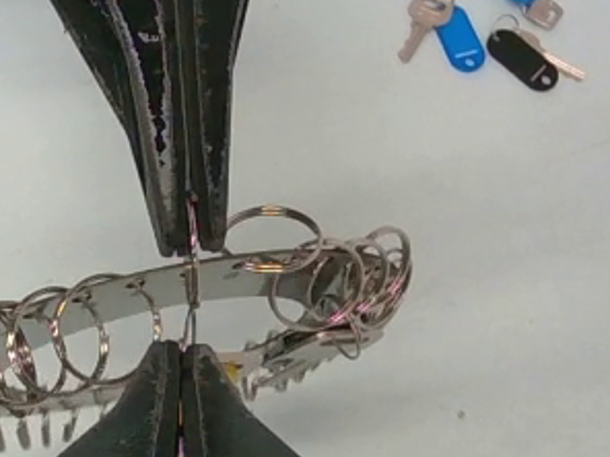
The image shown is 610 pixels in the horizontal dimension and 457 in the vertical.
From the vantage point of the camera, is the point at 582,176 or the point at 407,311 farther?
the point at 582,176

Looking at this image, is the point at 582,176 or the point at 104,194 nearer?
the point at 104,194

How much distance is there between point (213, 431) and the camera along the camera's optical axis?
97 millimetres

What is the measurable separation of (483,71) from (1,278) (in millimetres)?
309

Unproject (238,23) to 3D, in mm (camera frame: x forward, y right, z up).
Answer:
(150, -13, 38)

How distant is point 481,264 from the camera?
0.456m

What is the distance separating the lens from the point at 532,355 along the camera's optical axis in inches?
17.36

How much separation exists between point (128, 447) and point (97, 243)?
1.088 ft

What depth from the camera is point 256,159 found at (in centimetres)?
45.1

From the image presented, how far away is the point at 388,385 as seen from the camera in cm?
41.5

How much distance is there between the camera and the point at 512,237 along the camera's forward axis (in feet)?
1.531

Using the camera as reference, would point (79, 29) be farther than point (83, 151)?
No

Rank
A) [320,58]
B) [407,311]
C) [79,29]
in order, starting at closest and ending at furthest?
[79,29] < [407,311] < [320,58]

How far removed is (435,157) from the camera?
1.566 feet

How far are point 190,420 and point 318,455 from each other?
0.996 feet

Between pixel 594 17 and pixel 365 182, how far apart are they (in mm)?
203

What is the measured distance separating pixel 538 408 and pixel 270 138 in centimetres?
20.1

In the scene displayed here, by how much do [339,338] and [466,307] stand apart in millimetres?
256

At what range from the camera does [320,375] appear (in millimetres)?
409

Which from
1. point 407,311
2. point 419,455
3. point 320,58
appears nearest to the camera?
point 419,455

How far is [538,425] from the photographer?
1.395 feet

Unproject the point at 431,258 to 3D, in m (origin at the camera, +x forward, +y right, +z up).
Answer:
(0.450, 0.067, -0.017)

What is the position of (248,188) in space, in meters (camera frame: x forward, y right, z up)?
(0.442, -0.032, 0.022)
